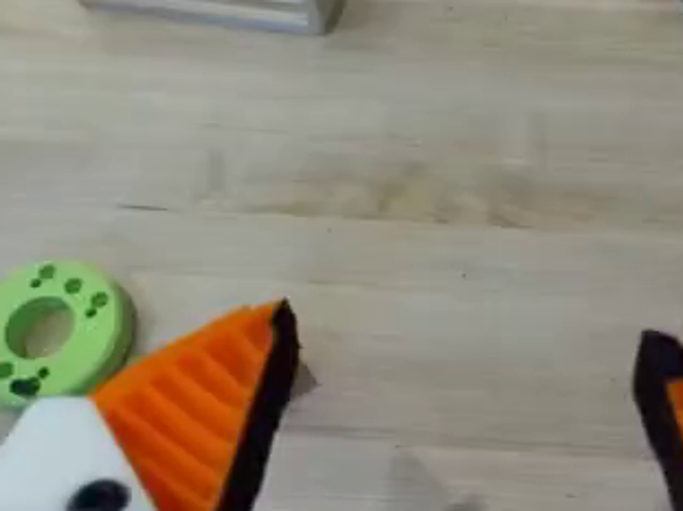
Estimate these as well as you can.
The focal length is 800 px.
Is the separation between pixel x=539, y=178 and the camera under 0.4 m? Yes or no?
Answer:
no
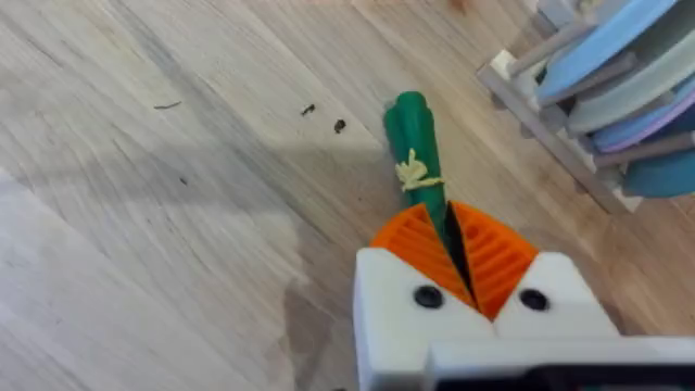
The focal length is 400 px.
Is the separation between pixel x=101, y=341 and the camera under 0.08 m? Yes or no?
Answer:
no
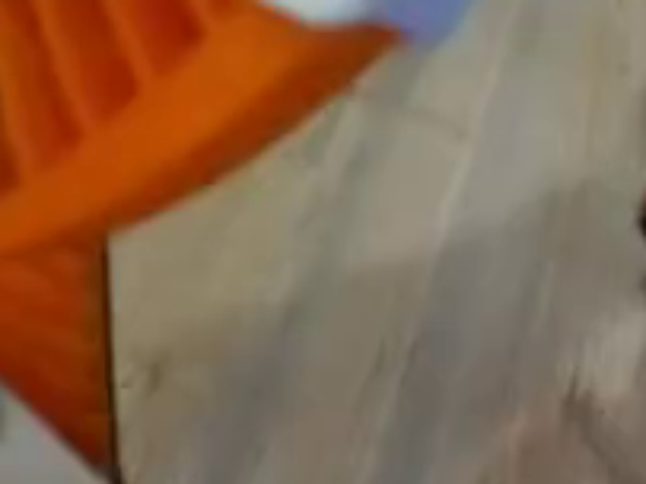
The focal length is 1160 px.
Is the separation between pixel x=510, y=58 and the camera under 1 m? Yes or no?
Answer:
yes
